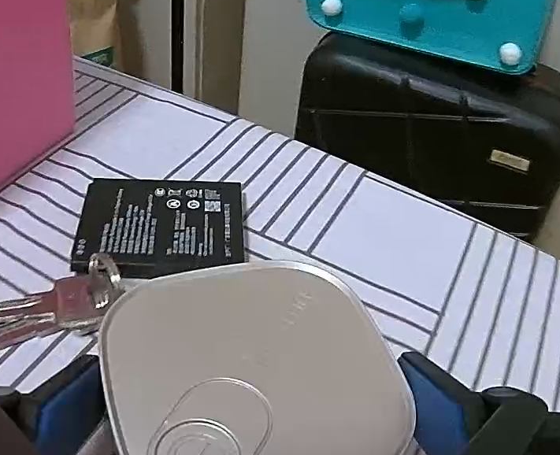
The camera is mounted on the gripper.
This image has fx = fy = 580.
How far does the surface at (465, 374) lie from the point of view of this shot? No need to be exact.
Roughly 191 mm.
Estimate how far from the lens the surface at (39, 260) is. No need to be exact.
Roughly 207 mm.
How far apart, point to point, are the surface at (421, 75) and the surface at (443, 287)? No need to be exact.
Roughly 504 mm.
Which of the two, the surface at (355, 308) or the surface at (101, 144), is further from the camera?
The surface at (101, 144).
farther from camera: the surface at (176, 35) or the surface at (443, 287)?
The surface at (176, 35).
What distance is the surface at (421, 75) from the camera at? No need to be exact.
Roughly 670 mm.
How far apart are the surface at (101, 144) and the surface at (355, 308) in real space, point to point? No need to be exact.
Roughly 172 mm.
